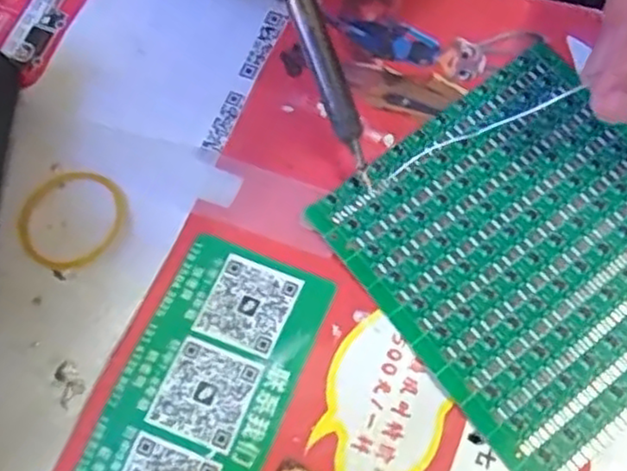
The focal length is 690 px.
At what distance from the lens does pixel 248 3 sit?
23.6cm

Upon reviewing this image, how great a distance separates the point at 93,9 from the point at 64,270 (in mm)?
95

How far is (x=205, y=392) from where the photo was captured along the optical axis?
18.8 cm

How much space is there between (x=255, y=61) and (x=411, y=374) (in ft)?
0.374

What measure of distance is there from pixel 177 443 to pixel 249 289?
45 millimetres

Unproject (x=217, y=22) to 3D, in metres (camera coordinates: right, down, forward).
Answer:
(-0.033, -0.074, 0.237)

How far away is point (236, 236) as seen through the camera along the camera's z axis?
20.6 centimetres

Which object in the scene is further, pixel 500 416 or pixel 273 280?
pixel 273 280

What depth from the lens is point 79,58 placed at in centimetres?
23.7

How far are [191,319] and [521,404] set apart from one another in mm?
93

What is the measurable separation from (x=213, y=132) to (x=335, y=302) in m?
0.069

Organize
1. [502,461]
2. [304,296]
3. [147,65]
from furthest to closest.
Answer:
1. [147,65]
2. [304,296]
3. [502,461]

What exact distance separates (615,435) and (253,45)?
0.531 ft

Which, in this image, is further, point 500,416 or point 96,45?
point 96,45

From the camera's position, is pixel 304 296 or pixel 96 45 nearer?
pixel 304 296

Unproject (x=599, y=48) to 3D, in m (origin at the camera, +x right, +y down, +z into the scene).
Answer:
(0.074, -0.048, 0.171)

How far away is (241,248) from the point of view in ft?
0.670

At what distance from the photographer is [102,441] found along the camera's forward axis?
0.613 feet

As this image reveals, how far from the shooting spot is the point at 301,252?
0.664ft

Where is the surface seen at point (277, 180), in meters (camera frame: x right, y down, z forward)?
(-0.011, -0.017, 0.211)

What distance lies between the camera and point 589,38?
0.213 m

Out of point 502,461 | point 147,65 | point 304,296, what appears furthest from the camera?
point 147,65

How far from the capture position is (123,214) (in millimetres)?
213
